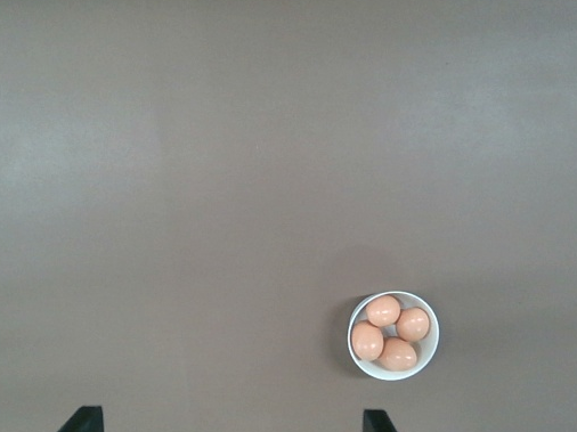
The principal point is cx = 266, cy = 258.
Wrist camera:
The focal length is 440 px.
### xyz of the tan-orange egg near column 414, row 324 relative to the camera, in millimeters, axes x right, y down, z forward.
(189, 84, 561)

